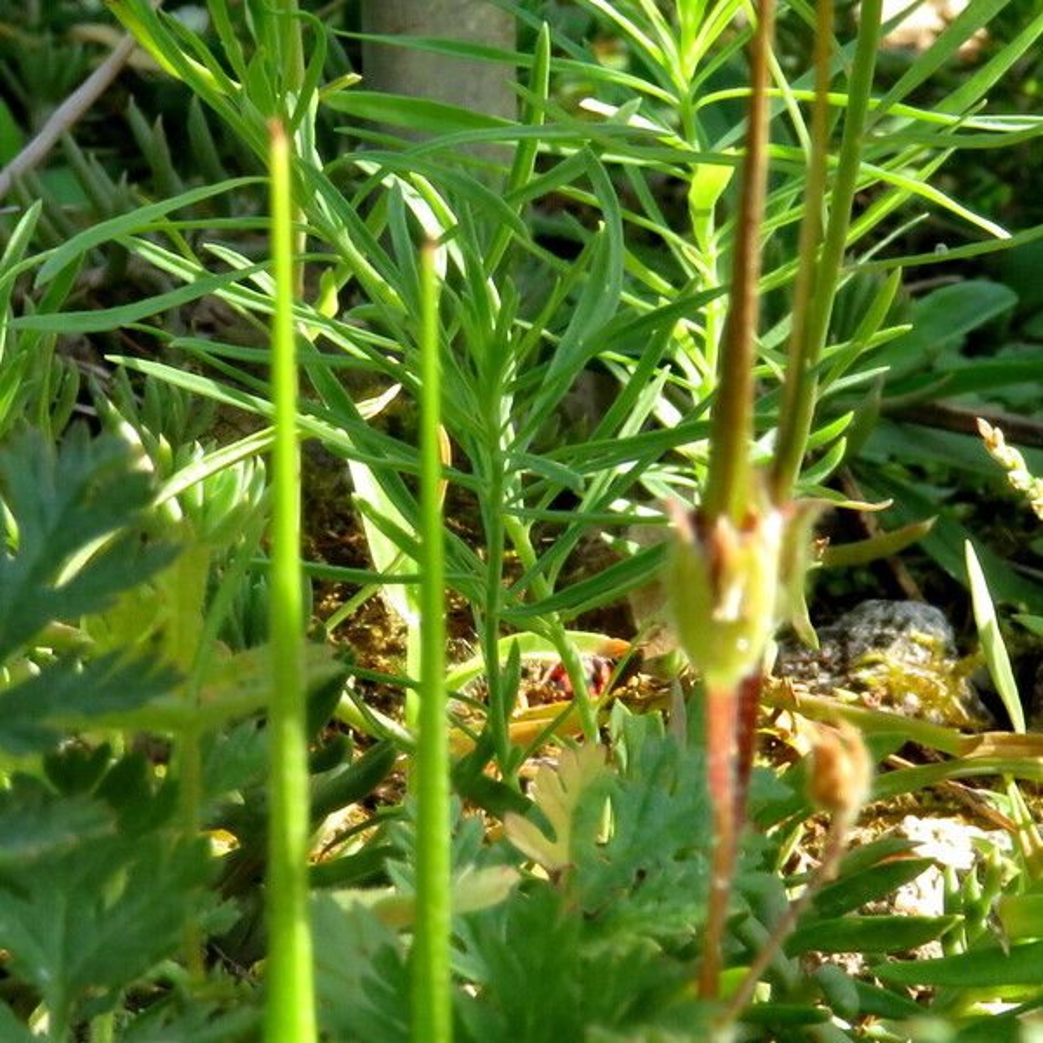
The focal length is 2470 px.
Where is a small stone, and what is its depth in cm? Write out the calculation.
Location: (890, 663)
Edges: (783, 644), (970, 684)
Span in pixels = sqrt((970 - 783)^2 + (684 - 644)^2) = 191 px
True span: about 3.1 cm
Distance from the camera = focal length * true span / span in pixels = 2470 * 3.1 / 191 = 40.1 cm
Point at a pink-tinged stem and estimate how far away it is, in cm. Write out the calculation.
Location: (720, 828)
Edges: (713, 998), (724, 689)
Span in pixels = sqrt((724 - 713)^2 + (998 - 689)^2) = 309 px
True span: about 2.4 cm
Distance from the camera = focal length * true span / span in pixels = 2470 * 2.4 / 309 = 19.2 cm
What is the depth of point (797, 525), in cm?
18.8
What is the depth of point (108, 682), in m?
0.214
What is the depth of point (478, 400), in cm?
31.1
